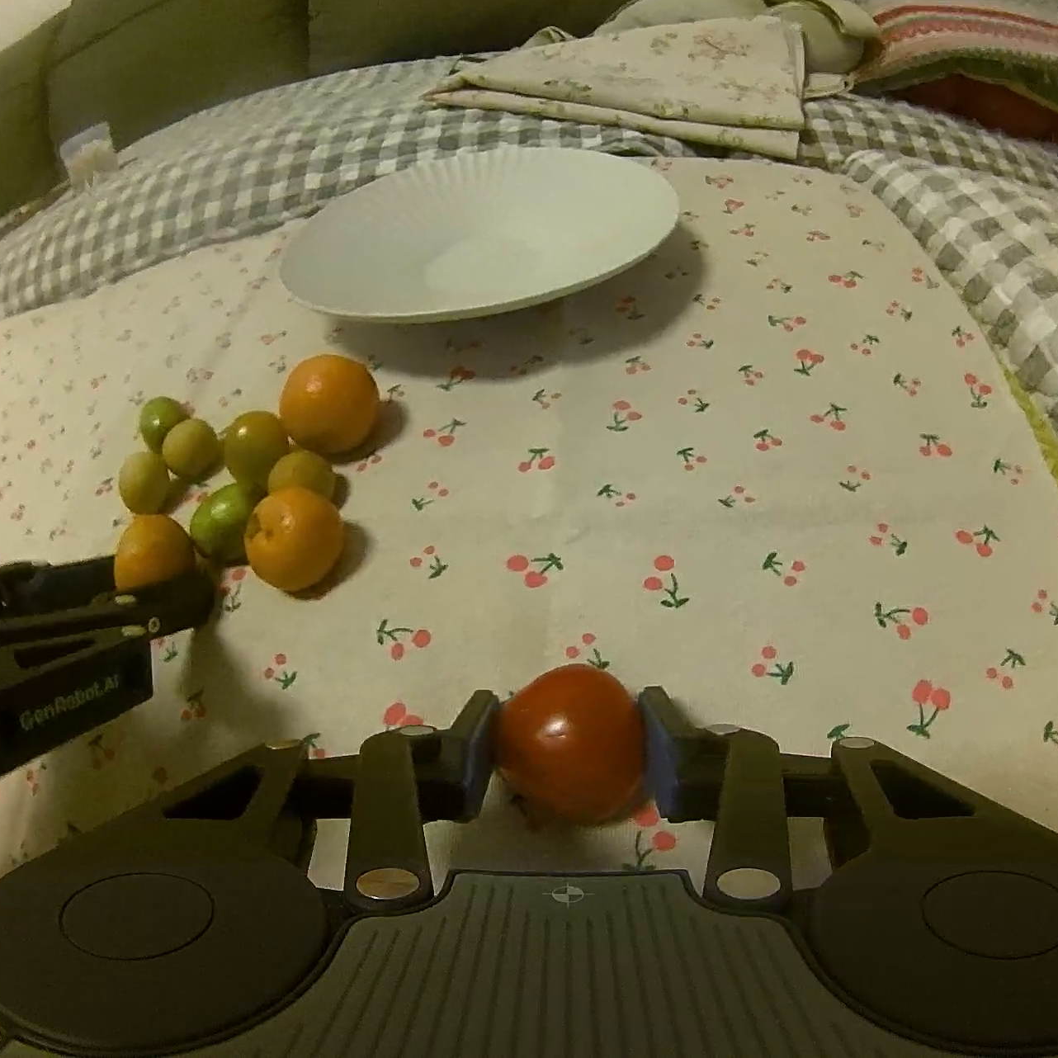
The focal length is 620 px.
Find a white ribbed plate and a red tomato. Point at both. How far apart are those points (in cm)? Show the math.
White ribbed plate: pixel (460, 236), depth ≈ 33.4 cm
Red tomato: pixel (570, 735), depth ≈ 12.0 cm
Offset in the image plane ≈ 23.9 cm
Depth offset = 33.4 - 12.0 = 21.4 cm
Straight-line distance = sqrt(offset in the image plane^2 + depth offset^2) = sqrt(23.9^2 + 21.4^2) = 32.1 cm
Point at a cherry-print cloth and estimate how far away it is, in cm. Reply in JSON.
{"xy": [754, 474], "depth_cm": 21.4}
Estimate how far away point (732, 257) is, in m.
0.300
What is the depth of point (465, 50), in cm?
65.3
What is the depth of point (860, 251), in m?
0.276
